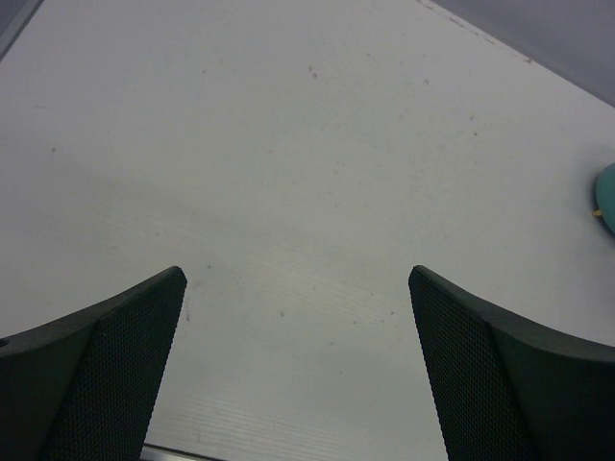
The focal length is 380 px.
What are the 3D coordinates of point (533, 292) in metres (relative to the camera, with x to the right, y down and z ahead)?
(0.313, 0.084, 0.527)

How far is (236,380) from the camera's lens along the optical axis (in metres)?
0.374

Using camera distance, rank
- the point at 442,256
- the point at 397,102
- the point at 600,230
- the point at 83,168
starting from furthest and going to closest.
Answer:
the point at 600,230 > the point at 397,102 > the point at 442,256 > the point at 83,168

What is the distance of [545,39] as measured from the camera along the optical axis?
652mm

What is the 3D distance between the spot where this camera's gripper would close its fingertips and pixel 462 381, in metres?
0.069

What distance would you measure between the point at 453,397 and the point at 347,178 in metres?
0.382

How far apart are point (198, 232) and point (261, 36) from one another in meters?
0.275

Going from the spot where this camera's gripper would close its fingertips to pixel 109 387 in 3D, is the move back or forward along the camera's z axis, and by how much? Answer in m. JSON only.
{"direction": "back", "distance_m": 0.052}

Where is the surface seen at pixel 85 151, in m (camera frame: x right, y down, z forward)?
(-0.233, -0.084, 0.379)

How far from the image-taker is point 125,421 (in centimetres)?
10.5

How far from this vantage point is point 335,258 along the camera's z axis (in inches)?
17.34

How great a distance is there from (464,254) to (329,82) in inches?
11.59

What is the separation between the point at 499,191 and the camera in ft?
1.810

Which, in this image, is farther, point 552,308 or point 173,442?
point 552,308

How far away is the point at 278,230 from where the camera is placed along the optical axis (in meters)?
0.426

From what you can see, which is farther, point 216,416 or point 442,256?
point 442,256

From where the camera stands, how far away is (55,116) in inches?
14.86

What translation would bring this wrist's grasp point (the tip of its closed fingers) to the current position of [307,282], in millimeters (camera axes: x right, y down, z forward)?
(1, 31, 274)

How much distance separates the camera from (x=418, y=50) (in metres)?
0.568

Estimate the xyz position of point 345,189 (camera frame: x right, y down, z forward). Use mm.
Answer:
(40, -54, 468)

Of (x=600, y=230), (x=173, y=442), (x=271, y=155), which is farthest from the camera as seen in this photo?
(x=600, y=230)

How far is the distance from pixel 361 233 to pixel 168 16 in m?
0.350

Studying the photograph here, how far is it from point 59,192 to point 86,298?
0.108 meters

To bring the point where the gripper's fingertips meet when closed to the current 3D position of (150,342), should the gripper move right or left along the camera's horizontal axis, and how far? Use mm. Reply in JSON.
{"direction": "left", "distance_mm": 45}

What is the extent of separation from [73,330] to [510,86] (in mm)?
708

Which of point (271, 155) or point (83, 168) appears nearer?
point (83, 168)

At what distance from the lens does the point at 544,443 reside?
2.76 inches
